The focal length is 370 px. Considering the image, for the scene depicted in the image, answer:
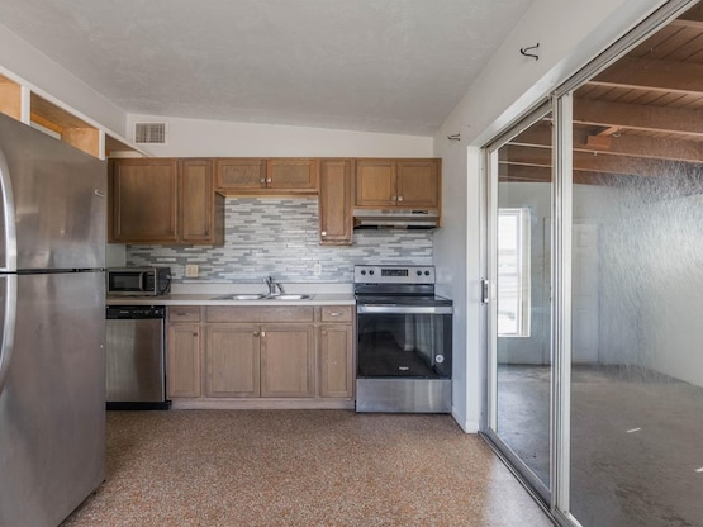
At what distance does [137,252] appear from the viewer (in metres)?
3.48

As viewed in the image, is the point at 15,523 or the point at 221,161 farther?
the point at 221,161

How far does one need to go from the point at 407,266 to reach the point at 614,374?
2.14 m

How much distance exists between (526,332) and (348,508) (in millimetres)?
1340

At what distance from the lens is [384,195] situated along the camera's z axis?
331 cm

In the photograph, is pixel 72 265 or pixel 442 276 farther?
pixel 442 276

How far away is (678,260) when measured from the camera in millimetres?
1182

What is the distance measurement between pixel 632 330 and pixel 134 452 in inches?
107

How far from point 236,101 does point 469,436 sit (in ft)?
10.0

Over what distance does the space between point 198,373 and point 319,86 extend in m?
2.40

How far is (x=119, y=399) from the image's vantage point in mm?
2926

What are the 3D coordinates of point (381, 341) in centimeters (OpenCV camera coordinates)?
(24, 63, 302)

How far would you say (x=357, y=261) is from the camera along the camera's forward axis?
3571 mm

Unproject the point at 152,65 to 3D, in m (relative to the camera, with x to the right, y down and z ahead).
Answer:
(-1.30, -1.29, 2.37)

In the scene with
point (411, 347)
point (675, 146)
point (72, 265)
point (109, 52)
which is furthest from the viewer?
point (411, 347)

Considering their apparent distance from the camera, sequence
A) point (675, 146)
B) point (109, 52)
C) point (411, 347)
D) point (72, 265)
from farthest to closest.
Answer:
point (411, 347), point (109, 52), point (72, 265), point (675, 146)

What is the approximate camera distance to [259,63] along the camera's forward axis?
90.7 inches

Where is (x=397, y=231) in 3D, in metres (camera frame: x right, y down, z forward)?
(0.43, -0.31, 3.59)

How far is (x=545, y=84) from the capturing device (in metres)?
1.72

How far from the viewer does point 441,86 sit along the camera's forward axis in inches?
99.0

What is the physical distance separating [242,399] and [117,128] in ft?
8.41

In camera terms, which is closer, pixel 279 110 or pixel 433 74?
pixel 433 74

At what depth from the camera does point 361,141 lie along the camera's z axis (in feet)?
11.5
